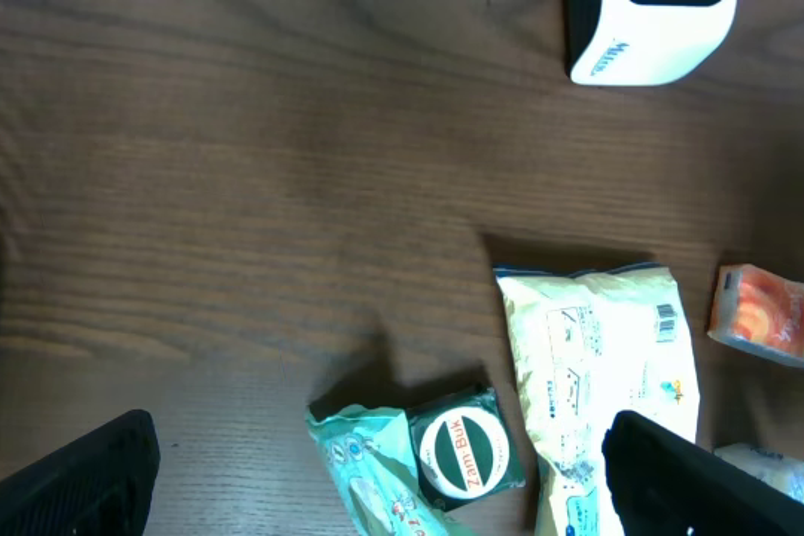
**Question:** Suppose someone nudged the barcode farther from the gripper. In the camera's view, would it shift left or right?
**Answer:** right

**Question:** Which vertical edge of the frame is not the closest one to the small orange packet at (771, 317), right or left?
**Answer:** left

**Question:** If the gripper is at the image centre, which way, left or right, must it move in the image to reach the barcode?
**Answer:** right

**Question:** With x increasing rightward, is the step dx from the image centre to the small orange packet at (771, 317) positive?
**Answer:** yes

